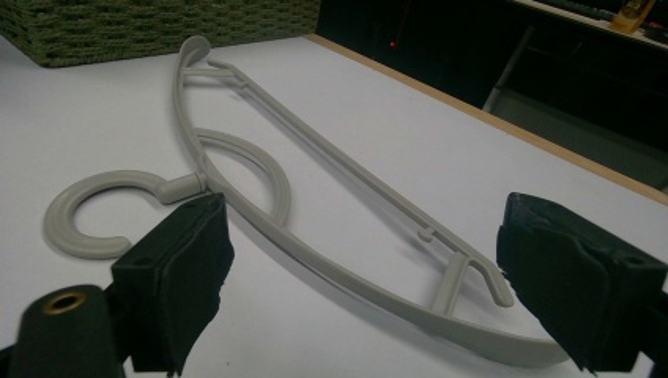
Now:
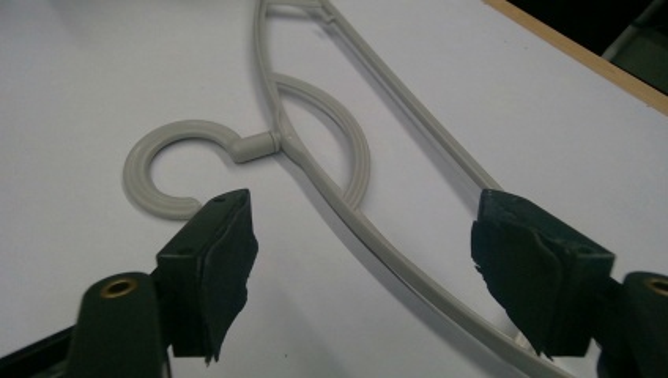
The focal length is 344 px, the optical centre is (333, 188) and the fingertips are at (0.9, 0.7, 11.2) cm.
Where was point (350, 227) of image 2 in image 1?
[278, 244]
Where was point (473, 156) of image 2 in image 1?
[383, 182]
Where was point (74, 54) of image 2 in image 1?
out of view
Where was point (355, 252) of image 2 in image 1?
[284, 265]
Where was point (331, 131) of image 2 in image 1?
[253, 171]
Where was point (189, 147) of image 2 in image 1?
[115, 195]
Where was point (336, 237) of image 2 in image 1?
[266, 253]
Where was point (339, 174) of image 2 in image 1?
[263, 203]
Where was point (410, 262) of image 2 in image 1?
[336, 264]
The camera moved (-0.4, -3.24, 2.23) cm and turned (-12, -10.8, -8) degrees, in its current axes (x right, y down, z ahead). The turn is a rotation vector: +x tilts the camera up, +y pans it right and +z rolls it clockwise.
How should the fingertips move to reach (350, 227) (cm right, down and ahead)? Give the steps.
In image 1: (278, 244)
Lens distortion: small
Corrected for the turn = (278, 244) rotated by (12, 10.8, 8) degrees = (341, 168)
Parallax in y = 168 − 227 = -59 px
Pixels from centre = 168 − 188 = -20 px
Depth = (focal length × move down − pixels from centre × move ahead) / parallax = (344 × (-3.24) − (-20) × 2.23) / (-59) = (-1114.56 − (-44.6)) / (-59) = -1069.96 / (-59) = 18.1 cm
Right of the camera = (x − centre x) × depth / focal length = (350 − 333) × 18.1 / 344 = 0.9 cm
Down from the camera = (y − centre y) × depth / focal length = (227 − 188) × 18.1 / 344 = 2.1 cm
From the fingertips = (right, down, depth) − fingertips = (0.9, 2.1, 18.1) − (0.9, 0.7, 11.2) = (0.0, 1.4, 6.9) cm
Between the fingers? no
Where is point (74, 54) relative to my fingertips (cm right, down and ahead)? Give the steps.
In image 1: out of view, so can't triangulate
Depth ≈ 22.9 cm
Right of the camera ≈ -17.4 cm
Down from the camera ≈ -9.1 cm
From the fingertips = (right, down, depth) − fingertips = (-17.4, -9.1, 22.9) − (0.9, 0.7, 11.2) = (-18.3, -9.8, 11.7) cm
Between the fingers? no
